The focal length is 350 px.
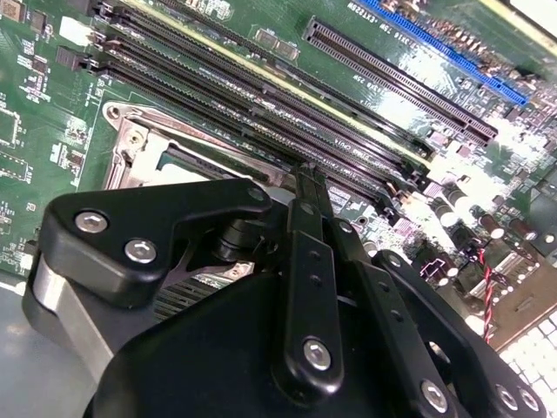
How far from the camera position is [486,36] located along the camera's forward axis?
8.5cm

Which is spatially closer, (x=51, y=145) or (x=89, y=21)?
(x=89, y=21)

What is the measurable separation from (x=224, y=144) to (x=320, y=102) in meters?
0.046

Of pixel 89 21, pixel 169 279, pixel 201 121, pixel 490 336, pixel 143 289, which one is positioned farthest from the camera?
pixel 490 336

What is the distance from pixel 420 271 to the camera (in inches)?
6.93

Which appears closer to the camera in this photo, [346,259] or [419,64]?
[346,259]

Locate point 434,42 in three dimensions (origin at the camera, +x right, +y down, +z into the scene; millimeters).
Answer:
(57, -60, 125)

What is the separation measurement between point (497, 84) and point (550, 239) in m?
0.084

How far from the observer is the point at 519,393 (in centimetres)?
8.3

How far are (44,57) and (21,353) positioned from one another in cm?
14.1

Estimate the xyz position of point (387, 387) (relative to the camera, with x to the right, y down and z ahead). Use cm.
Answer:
(2.2, 3.6, 6.9)

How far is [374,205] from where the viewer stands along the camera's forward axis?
16.4 centimetres

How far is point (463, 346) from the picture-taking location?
3.61 inches

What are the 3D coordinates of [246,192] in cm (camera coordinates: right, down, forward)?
(-1.0, -0.5, 11.2)

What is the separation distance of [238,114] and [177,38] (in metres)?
0.037

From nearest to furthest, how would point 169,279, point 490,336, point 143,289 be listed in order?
point 143,289, point 169,279, point 490,336

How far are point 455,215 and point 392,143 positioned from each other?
5.0 centimetres

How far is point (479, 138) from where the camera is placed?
0.143 metres

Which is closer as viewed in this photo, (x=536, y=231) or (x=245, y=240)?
(x=245, y=240)

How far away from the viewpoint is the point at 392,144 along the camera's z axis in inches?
5.90

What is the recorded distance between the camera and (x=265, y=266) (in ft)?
0.349

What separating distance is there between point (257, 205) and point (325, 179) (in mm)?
63

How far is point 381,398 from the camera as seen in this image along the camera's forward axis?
0.223 feet
